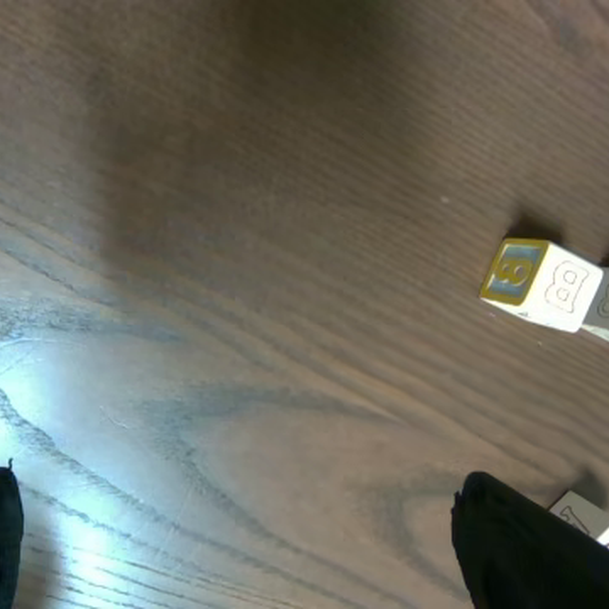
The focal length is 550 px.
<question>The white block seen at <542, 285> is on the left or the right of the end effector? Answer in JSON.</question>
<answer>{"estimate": "right"}</answer>
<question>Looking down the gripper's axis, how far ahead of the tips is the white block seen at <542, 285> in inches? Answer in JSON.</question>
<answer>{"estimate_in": 5.2}</answer>
